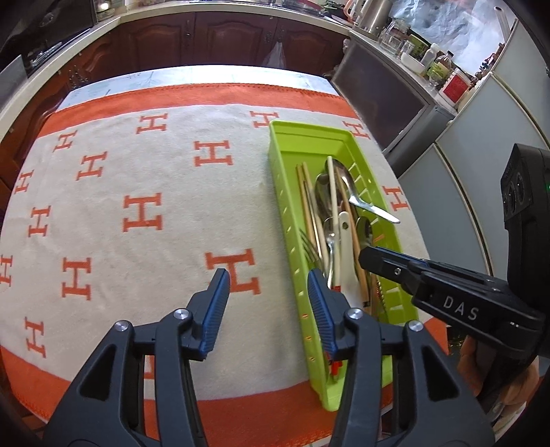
**So which is further, point column 204, row 327 or point column 337, row 274? Reply in plain English.**
Point column 337, row 274, I'd say.

**So which is further, point column 250, row 361 or point column 251, row 79? Reply in plain English.**
Point column 251, row 79, I'd say.

**So which is further, point column 142, row 96 or point column 304, row 376? Reply in plain English.**
Point column 142, row 96, I'd say.

**From where this photo was taken, how far away is the green tray @ column 289, row 213 in inches? Reply in plain English.**
It's roughly 7.7 inches from the lens.

**So how far away from us is point column 176, row 249 in this picture in inches? Reply in plain English.**
Approximately 7.4 inches.

**In the actual world, point column 251, row 79 is how far from the green tray @ column 289, row 213 in inches? Reply in plain English.**
About 13.0 inches apart.

**Could you work out the distance between point column 337, row 274 and point column 142, row 96 in inches? Reply in plain English.**
Just about 15.9 inches.

